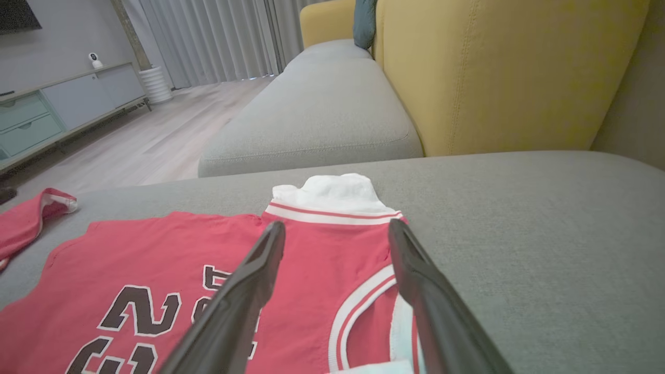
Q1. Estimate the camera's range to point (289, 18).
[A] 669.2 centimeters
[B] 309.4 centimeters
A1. B

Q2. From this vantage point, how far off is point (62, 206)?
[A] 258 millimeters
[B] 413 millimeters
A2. B

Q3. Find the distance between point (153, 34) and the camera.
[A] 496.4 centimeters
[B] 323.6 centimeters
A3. B

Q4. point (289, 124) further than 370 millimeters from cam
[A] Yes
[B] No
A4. A

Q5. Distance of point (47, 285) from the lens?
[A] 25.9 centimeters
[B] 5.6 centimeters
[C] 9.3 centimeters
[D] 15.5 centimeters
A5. A

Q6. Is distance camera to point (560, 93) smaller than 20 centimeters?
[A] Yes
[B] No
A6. B

